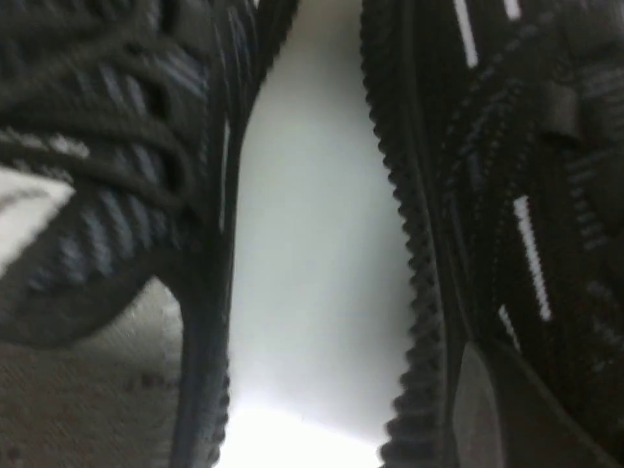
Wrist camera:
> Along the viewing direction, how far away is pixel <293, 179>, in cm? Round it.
20 centimetres
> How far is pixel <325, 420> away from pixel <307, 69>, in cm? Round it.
12 centimetres
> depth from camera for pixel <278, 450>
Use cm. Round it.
20 centimetres
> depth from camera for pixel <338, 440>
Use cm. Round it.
20 centimetres
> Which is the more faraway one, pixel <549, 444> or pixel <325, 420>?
pixel <325, 420>
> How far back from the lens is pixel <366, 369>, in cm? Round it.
20 centimetres
